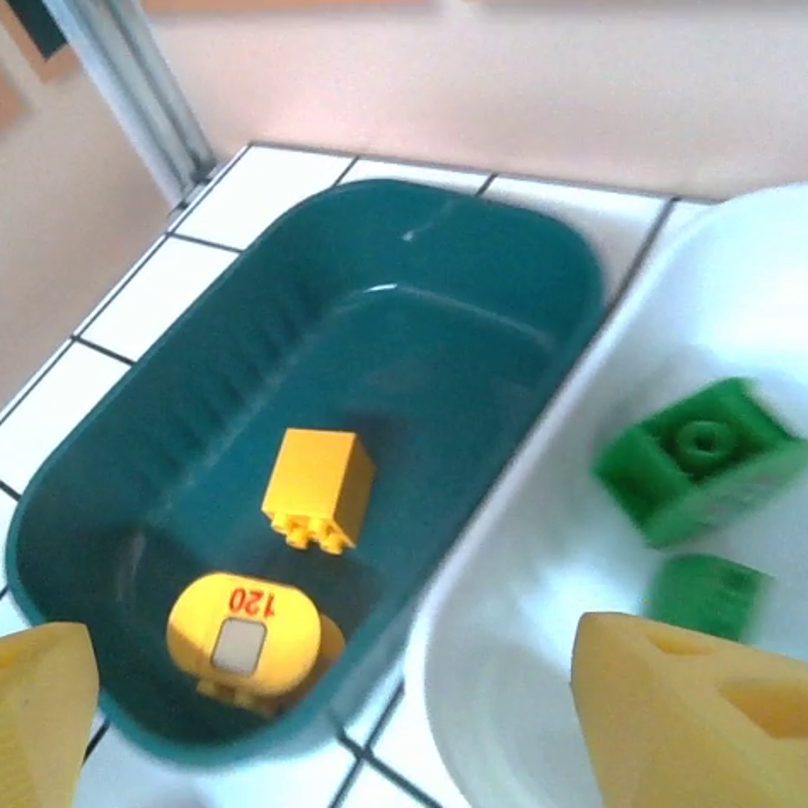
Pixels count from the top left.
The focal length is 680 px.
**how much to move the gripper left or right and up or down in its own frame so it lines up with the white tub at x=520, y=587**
To center the white tub at x=520, y=587 on the tool axis, the gripper moves 7.1 centimeters right and 9.2 centimeters down.

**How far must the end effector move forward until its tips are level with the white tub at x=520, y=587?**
It's 11.7 centimeters.

